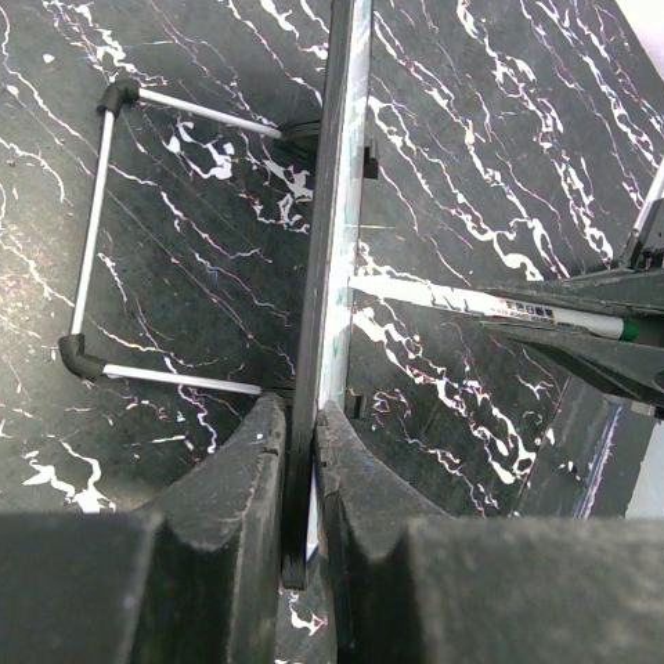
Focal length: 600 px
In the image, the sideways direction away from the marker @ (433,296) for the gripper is left.
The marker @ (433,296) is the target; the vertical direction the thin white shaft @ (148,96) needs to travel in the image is down.
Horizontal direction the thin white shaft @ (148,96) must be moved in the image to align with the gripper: right.
